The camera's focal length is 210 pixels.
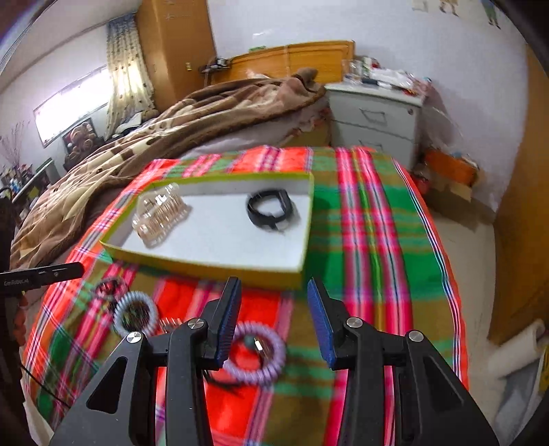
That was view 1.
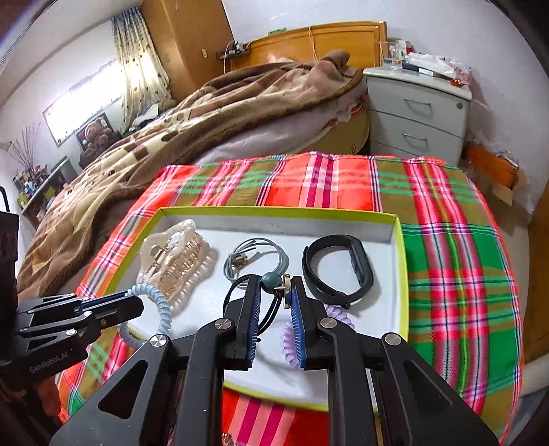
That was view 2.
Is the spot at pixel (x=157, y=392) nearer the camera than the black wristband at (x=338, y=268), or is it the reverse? the spot at pixel (x=157, y=392)
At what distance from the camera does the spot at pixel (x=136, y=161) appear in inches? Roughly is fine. 27 inches
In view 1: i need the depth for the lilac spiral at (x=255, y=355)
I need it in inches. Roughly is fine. 6 inches
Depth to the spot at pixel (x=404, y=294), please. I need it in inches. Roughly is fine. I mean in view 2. 5 inches
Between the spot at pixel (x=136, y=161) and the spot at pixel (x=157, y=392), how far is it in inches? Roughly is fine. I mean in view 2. 35 inches
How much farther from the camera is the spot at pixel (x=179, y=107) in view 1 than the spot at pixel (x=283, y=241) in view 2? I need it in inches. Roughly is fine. 37 inches
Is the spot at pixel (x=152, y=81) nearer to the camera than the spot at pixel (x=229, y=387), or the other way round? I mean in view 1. the spot at pixel (x=229, y=387)
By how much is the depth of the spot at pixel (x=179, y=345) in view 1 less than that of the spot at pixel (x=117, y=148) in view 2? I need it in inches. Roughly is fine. 39 inches
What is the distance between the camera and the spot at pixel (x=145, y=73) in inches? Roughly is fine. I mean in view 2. 62 inches
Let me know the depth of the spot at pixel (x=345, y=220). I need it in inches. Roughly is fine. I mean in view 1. 9 inches
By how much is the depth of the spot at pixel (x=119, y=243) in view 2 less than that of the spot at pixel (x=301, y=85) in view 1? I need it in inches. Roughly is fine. 19 inches
